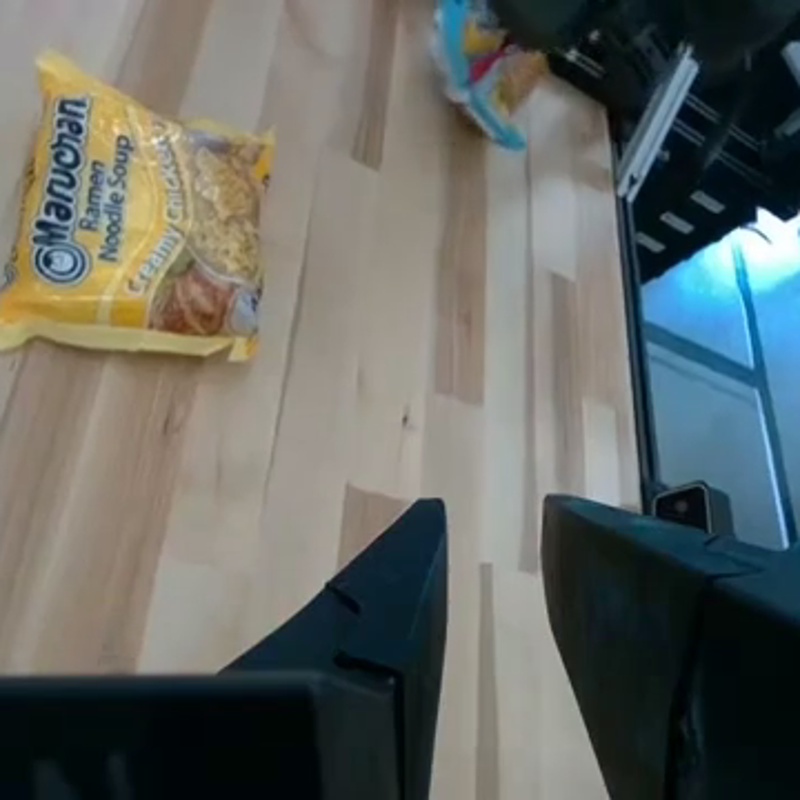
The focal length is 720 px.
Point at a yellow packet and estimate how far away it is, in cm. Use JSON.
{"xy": [136, 256], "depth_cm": 33.3}
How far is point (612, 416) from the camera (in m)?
0.534
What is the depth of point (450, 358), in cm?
46.5
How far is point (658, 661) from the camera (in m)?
0.068
